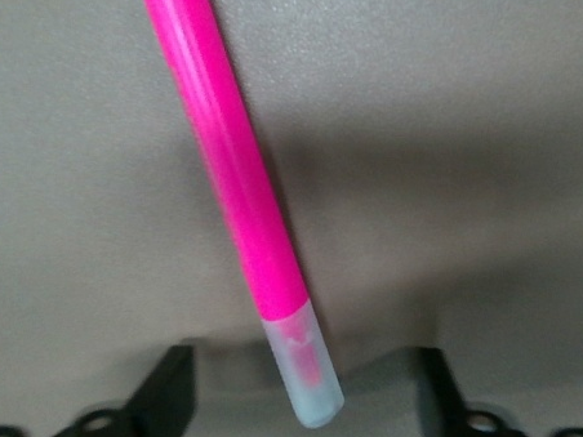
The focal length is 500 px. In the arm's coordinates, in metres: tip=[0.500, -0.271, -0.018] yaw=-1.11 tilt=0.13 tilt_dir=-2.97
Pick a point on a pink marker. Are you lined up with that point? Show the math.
Pink marker: at (182, 18)
Going straight down, the gripper lands at: (305, 368)
Offset right in the image ≈ -0.025 m
Offset up in the image ≈ 0.109 m
Image right, in the arm's axes = (cos(yaw), sin(yaw)) = (cos(-1.11), sin(-1.11)) = (0.445, -0.896)
Image up, in the arm's axes = (-sin(yaw), cos(yaw)) = (0.896, 0.445)
Move = offset right · image right + offset up · image up = -0.025 · (0.445, -0.896) + 0.109 · (0.896, 0.445) = (0.087, 0.071) m
Goal = tip + move = (0.500, -0.271) + (0.087, 0.071) = (0.587, -0.200) m
Distance to move = √(0.087² + 0.071²) = 0.112 m
Lined up (within 0.02 m)? 0.112 ≥ 0.02, so no
